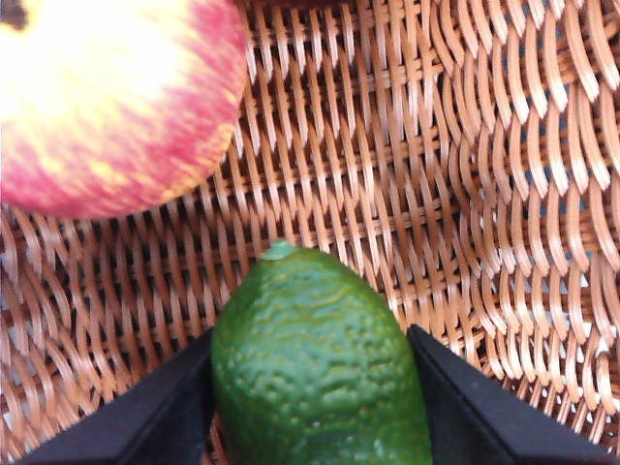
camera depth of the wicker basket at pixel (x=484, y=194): 13.9 centimeters.
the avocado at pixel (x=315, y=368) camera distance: 8.6 centimeters.
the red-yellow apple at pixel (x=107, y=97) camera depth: 7.7 centimeters.
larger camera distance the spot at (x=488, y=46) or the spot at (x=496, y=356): The spot at (x=496, y=356).
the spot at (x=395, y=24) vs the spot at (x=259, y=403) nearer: The spot at (x=259, y=403).
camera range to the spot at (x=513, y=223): 13.1 centimeters.
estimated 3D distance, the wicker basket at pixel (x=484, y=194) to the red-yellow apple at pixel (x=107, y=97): 10.9 centimeters.
